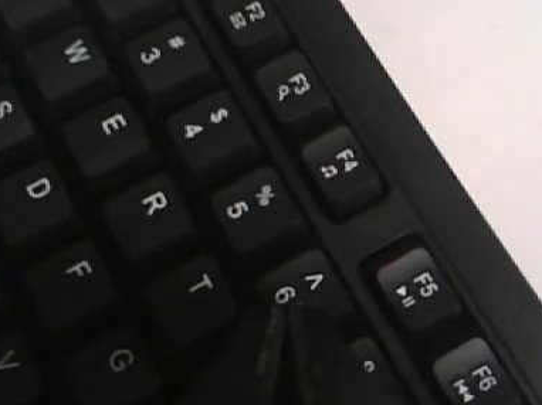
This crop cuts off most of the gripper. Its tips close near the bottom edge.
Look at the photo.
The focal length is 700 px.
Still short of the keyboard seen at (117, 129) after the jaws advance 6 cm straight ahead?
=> no
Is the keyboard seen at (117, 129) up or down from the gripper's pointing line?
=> Move up.
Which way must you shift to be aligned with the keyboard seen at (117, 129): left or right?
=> Left, that's it.
